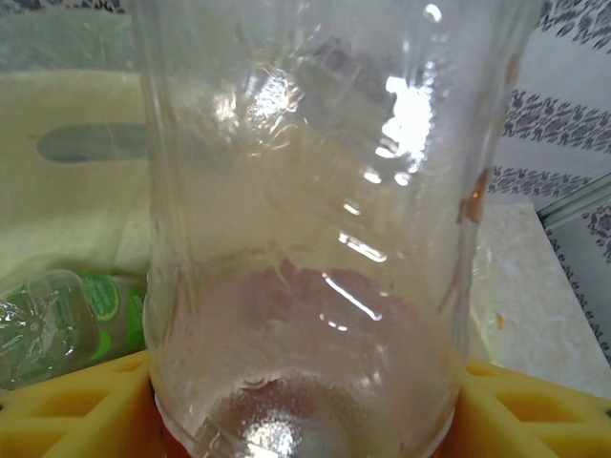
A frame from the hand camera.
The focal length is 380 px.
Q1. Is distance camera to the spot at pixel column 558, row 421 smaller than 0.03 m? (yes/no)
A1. no

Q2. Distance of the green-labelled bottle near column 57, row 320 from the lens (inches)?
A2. 8.4 in.

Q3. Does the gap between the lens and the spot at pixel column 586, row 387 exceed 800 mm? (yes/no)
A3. no

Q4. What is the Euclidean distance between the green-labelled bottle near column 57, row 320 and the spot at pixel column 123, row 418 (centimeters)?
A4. Roughly 18.3 cm in a straight line.

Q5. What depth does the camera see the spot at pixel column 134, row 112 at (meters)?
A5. It's roughly 0.166 m from the lens.

